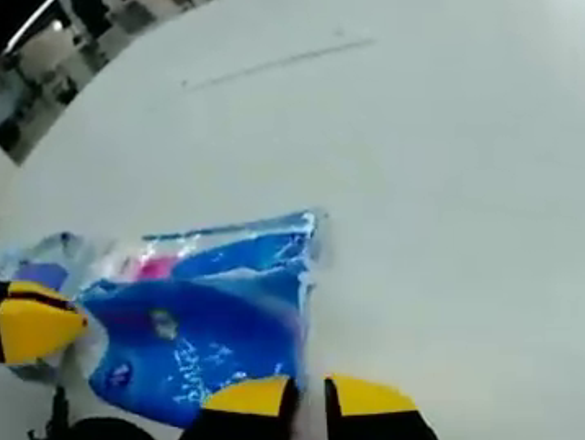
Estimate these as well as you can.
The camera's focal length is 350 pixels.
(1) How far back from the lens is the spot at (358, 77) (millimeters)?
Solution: 257 millimeters
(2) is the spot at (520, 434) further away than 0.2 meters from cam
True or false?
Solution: false
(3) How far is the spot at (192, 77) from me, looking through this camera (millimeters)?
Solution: 405 millimeters
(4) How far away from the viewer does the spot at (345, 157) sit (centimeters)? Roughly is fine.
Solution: 20 centimeters
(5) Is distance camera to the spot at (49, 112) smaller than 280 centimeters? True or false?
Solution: false
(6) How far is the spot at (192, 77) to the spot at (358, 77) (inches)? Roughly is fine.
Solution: 10 inches
